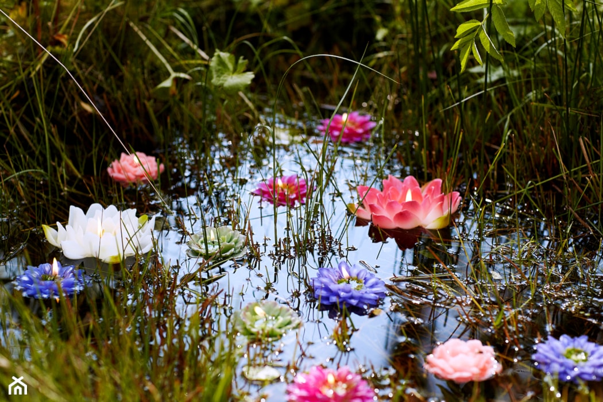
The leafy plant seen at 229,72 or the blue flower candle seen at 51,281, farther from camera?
leafy plant
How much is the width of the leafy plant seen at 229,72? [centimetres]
7
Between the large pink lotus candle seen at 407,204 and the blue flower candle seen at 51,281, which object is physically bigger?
large pink lotus candle
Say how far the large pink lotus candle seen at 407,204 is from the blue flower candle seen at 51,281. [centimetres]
46
